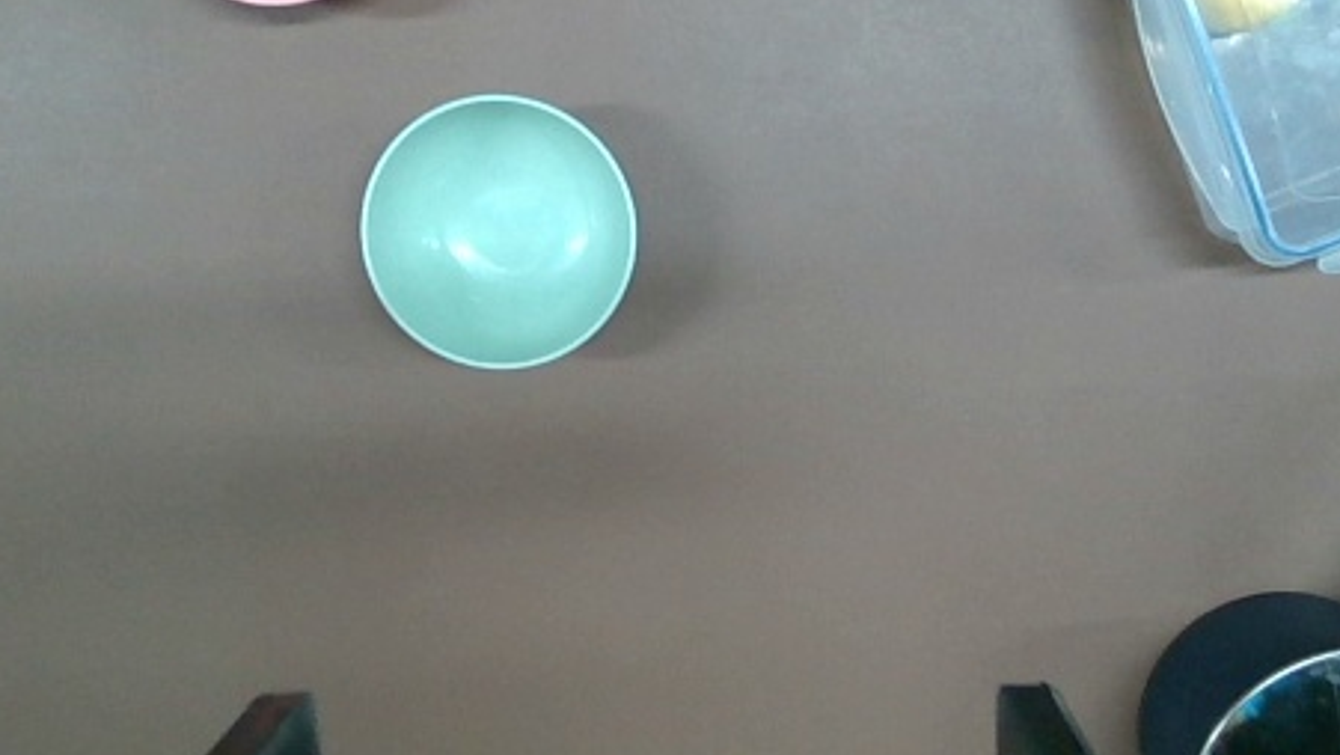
Query: How broad is the green bowl @ (497,206)?
A: 64 mm B: 201 mm C: 138 mm D: 94 mm
Result: C
Query: Quick one: depth of the green bowl @ (497,206)?
A: 2059 mm B: 331 mm C: 1119 mm D: 609 mm
Result: D
